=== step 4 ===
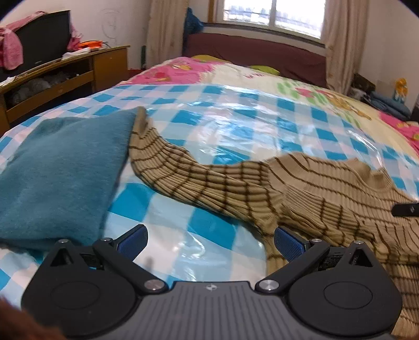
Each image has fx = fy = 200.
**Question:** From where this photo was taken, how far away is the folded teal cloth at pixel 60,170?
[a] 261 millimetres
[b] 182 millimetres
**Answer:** [b] 182 millimetres

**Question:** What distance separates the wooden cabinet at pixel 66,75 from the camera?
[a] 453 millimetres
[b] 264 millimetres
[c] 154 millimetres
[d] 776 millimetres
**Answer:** [d] 776 millimetres

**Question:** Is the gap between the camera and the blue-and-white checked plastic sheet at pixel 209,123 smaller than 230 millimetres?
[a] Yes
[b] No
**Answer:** [b] No

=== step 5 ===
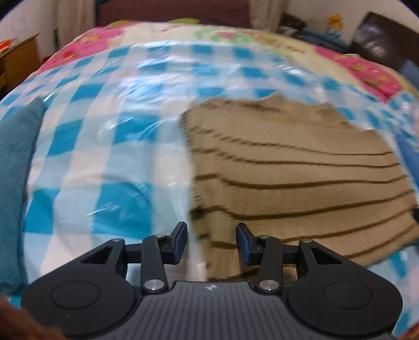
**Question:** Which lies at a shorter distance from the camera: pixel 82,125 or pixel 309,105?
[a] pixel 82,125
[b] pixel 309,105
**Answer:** [a] pixel 82,125

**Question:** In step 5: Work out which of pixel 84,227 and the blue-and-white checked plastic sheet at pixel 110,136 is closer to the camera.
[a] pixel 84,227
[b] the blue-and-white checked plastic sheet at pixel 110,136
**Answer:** [a] pixel 84,227

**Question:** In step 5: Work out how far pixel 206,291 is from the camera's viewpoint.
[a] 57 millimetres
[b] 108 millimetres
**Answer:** [a] 57 millimetres

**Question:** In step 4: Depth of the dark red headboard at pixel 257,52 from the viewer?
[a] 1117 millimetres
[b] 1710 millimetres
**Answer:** [b] 1710 millimetres

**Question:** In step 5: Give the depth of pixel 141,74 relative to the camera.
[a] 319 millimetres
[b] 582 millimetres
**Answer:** [a] 319 millimetres

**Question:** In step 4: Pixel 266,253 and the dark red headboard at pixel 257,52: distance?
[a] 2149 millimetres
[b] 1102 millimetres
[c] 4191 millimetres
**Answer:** [a] 2149 millimetres

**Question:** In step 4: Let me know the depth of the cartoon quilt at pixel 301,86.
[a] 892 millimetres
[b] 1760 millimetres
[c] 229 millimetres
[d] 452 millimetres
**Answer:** [a] 892 millimetres

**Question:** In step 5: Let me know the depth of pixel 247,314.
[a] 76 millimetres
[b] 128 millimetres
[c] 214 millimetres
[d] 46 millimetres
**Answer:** [d] 46 millimetres

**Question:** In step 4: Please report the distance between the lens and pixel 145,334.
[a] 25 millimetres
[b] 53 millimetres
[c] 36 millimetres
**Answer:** [c] 36 millimetres

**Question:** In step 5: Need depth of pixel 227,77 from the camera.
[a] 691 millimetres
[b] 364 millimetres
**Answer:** [b] 364 millimetres

